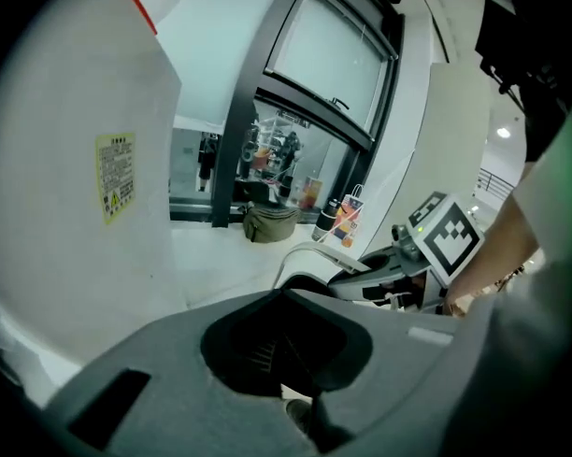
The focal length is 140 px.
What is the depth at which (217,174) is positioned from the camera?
1.665 feet

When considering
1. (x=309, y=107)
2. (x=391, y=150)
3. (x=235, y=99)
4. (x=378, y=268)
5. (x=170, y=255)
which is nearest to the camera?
(x=378, y=268)

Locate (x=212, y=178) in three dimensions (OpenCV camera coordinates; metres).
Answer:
(-0.347, -0.233, 0.598)

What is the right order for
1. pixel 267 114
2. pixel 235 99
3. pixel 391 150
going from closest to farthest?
pixel 235 99
pixel 267 114
pixel 391 150

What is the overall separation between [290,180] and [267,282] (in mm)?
702

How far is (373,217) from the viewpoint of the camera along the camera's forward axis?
2.986 feet

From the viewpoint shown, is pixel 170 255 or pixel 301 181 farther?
pixel 301 181

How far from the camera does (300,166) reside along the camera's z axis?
3.097 feet

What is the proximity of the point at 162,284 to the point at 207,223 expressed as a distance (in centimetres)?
45.6

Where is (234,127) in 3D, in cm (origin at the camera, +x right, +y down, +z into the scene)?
(-19.0, -37.2, 43.1)

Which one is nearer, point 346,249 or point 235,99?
point 235,99

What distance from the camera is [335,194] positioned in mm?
1162

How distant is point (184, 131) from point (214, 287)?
0.662m

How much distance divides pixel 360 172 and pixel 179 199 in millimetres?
1200

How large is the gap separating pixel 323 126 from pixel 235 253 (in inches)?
32.96

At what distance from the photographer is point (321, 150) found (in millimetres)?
932

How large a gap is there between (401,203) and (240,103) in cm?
101.0

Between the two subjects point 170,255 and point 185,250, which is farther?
point 185,250

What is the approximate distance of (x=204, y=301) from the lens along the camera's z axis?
481 mm

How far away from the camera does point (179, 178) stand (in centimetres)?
58.7

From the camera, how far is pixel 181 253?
0.415 m

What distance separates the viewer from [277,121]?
65.1 cm

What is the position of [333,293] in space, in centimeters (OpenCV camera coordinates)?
(6.6, 9.2, 18.5)
